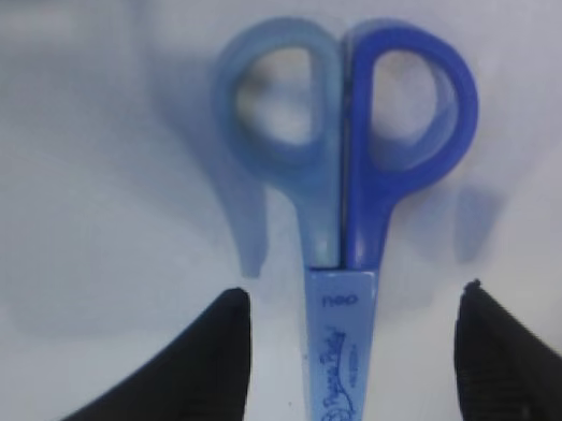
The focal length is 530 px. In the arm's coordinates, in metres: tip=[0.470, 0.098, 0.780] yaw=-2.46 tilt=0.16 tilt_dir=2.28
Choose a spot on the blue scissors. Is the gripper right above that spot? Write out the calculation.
Blue scissors: at (346, 215)
Going straight down, the gripper lands at: (354, 308)
Offset right in the image ≈ -0.002 m
Offset up in the image ≈ 0.025 m
Image right, in the arm's axes = (cos(yaw), sin(yaw)) = (cos(-2.46), sin(-2.46)) = (-0.777, -0.630)
Image up, in the arm's axes = (-sin(yaw), cos(yaw)) = (0.630, -0.777)
Move = offset right × image right + offset up × image up = -0.002 × (-0.777, -0.630) + 0.025 × (0.630, -0.777) = (0.017, -0.018) m
Goal = tip + move = (0.470, 0.098) + (0.017, -0.018) = (0.487, 0.080) m
Length of the move = √(0.017² + (-0.018)²) = 0.025 m
Lined up (within 0.02 m)? 0.025 ≥ 0.02, so no
